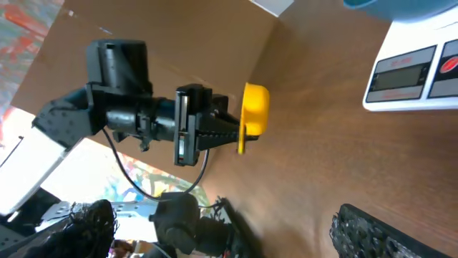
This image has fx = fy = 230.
**If a curtain were drawn across the photo starting from the left edge, would the white scale at <412, 84> be hidden before the centre is?**
no

**Panning which way, right or left, would bring the white scale at <412, 84> through the centre of the view before it exits?**
right

